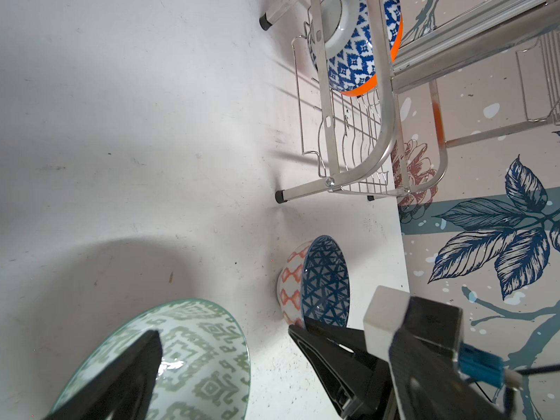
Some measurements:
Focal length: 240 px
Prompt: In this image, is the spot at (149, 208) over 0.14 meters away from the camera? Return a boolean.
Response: true

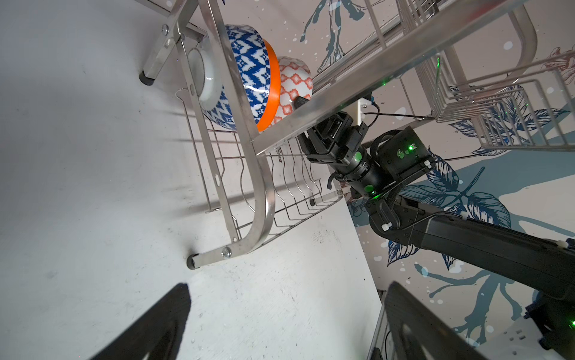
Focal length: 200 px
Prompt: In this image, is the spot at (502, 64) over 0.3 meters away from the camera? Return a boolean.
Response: true

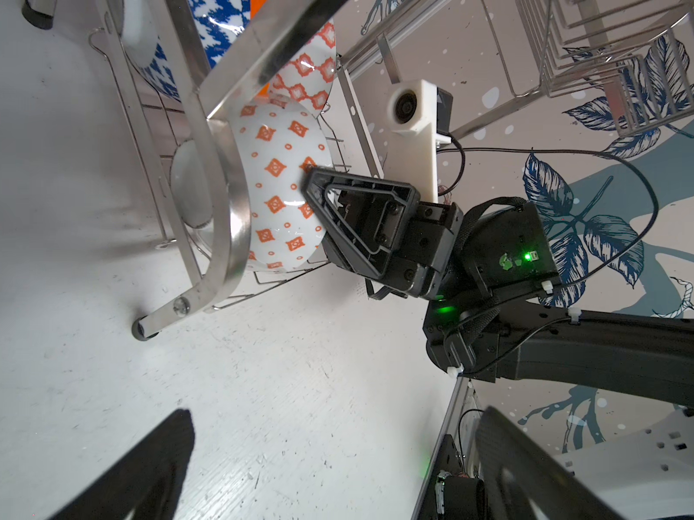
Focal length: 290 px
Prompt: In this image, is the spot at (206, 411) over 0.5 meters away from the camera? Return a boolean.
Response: false

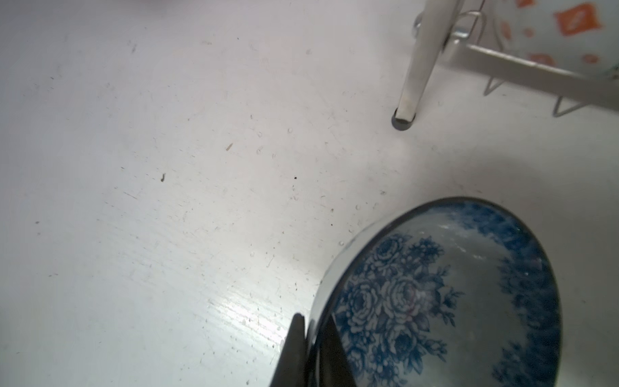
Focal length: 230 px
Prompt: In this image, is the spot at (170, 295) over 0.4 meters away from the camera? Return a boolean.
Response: false

